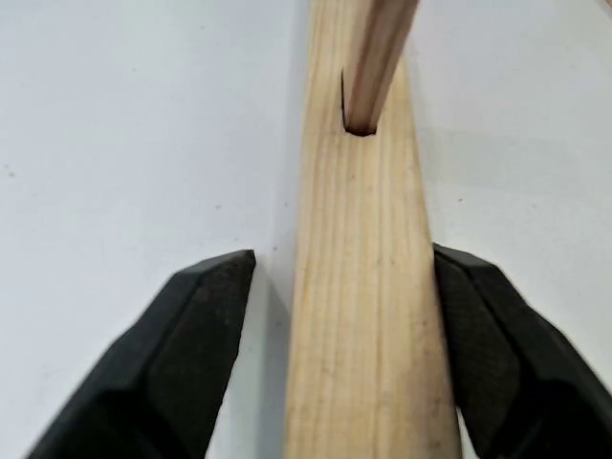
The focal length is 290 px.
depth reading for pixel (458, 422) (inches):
2.7
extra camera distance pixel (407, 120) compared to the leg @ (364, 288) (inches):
0.9
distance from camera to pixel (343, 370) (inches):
2.7
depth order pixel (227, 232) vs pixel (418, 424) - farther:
pixel (227, 232)
